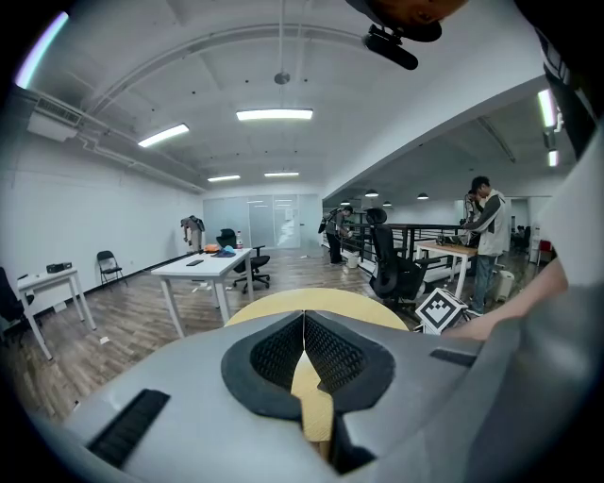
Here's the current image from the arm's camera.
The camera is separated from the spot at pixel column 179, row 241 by 428 centimetres.
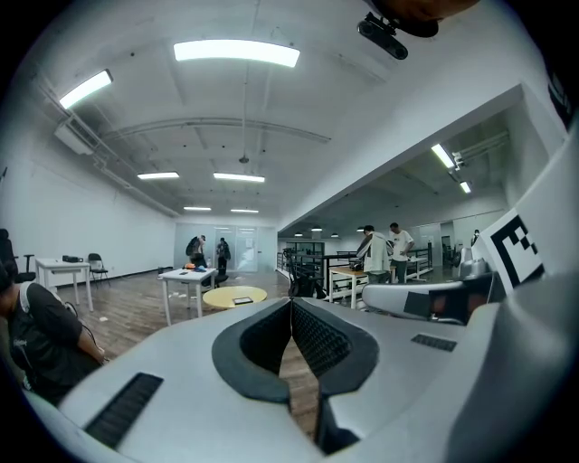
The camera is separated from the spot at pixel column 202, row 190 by 552 centimetres.
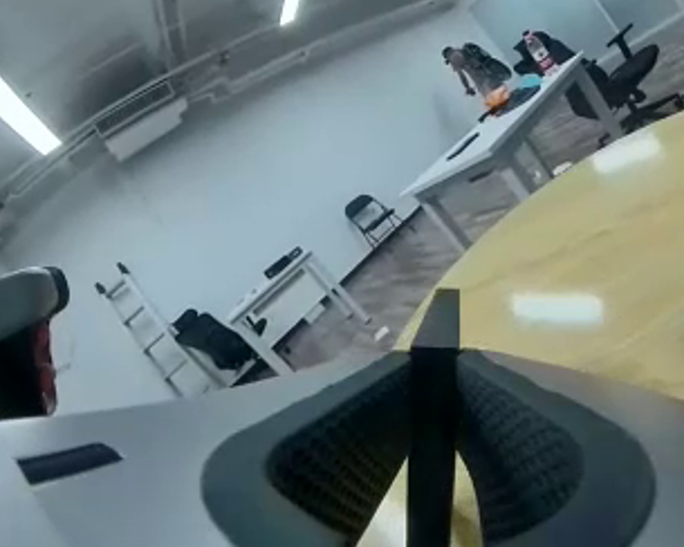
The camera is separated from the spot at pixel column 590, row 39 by 357 centimetres.
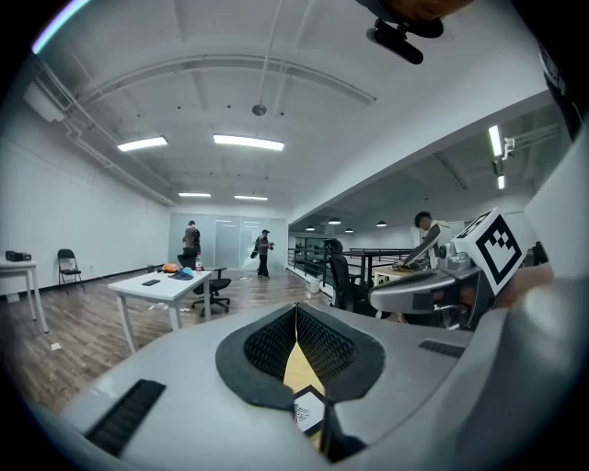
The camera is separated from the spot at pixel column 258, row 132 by 278 centimetres.
